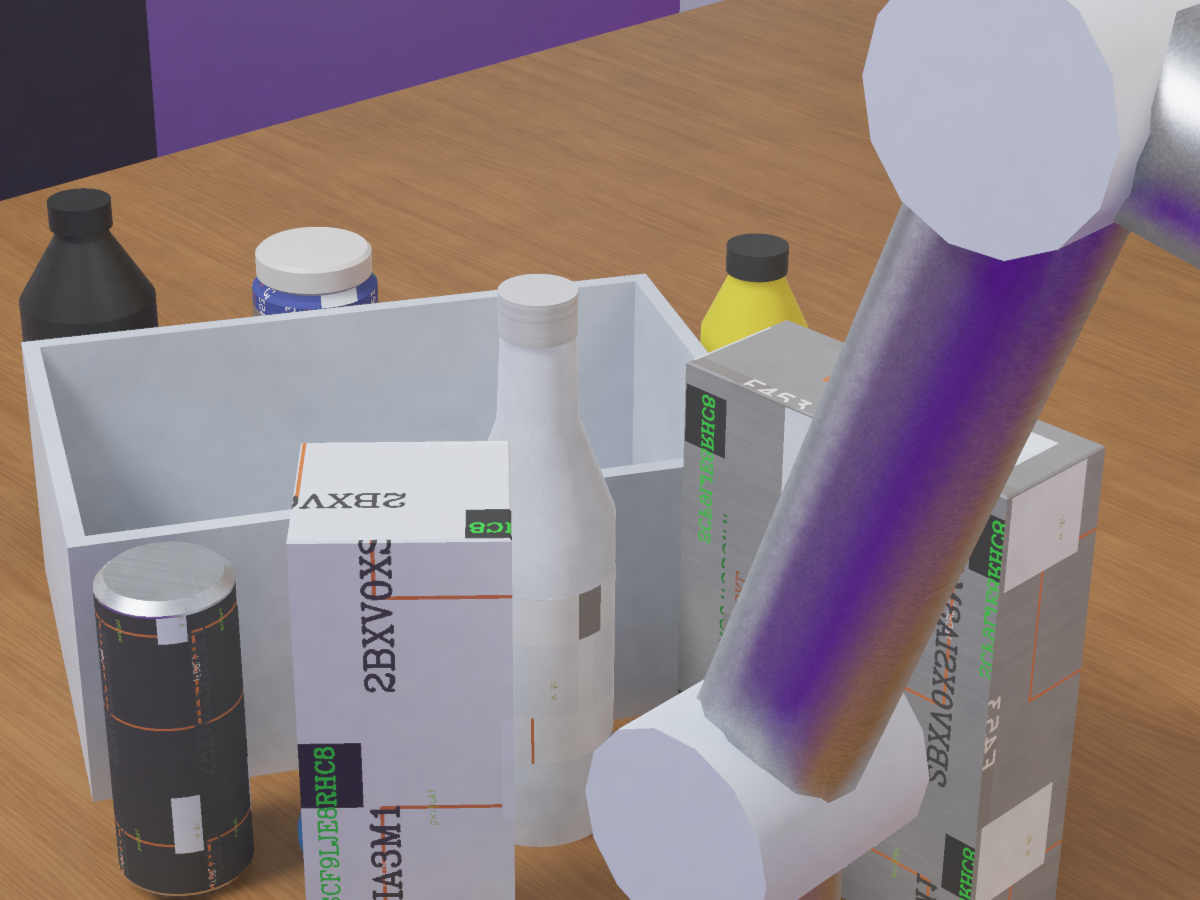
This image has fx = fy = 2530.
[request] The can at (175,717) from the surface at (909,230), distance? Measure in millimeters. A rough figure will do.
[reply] 425
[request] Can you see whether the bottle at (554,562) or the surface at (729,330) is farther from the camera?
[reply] surface at (729,330)
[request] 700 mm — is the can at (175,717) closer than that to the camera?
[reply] nope
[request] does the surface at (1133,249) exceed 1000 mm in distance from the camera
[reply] yep
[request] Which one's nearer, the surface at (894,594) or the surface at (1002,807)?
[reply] surface at (894,594)
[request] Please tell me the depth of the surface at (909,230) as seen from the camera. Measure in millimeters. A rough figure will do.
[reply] 626
